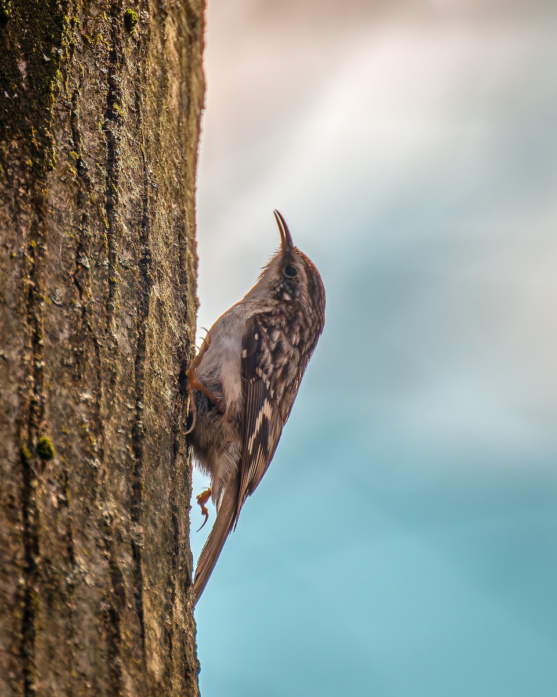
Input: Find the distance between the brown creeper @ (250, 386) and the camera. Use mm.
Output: 317
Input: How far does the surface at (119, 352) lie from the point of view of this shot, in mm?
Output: 212
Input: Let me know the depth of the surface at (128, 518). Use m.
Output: 0.202
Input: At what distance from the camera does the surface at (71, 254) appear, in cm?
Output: 20.5
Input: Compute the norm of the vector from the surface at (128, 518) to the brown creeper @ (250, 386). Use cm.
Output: 11.9
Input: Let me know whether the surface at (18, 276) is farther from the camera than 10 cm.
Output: Yep
